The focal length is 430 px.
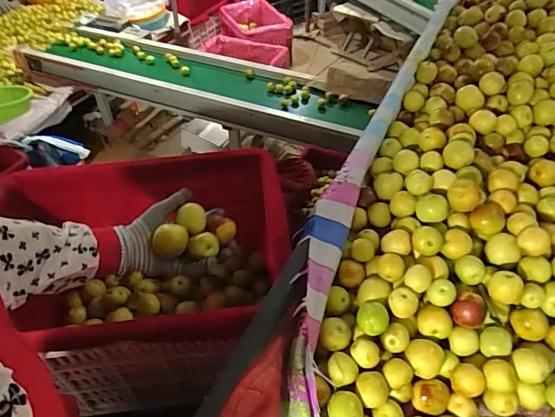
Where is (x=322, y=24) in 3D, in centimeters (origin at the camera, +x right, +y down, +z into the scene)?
(25.3, -103.6, 241.7)

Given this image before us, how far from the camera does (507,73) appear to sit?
0.706 metres

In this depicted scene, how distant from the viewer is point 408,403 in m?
0.502

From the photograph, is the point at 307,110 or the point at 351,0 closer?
the point at 307,110

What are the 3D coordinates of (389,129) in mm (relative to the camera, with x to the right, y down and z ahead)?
(177, -126, 680)

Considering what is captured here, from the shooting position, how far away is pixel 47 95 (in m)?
1.751

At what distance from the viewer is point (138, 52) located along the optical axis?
1787mm

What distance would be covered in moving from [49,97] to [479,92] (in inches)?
65.31

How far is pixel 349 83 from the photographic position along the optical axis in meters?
1.550

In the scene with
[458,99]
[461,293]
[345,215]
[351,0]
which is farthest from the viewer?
[351,0]

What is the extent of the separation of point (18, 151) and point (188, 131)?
2.108 feet

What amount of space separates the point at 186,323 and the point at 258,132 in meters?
1.091

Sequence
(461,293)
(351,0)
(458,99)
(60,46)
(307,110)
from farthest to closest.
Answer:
(351,0), (60,46), (307,110), (458,99), (461,293)

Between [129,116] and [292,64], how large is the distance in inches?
33.85

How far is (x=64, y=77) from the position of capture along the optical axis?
69.90 inches

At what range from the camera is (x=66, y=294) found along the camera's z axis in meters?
0.819

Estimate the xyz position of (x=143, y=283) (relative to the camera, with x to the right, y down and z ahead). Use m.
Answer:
(-0.251, 0.140, 0.804)

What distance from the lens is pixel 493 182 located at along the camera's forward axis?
59.0 centimetres

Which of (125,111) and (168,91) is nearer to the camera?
(168,91)

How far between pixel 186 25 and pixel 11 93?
867mm

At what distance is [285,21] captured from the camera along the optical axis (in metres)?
2.138

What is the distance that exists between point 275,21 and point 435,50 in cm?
154.1
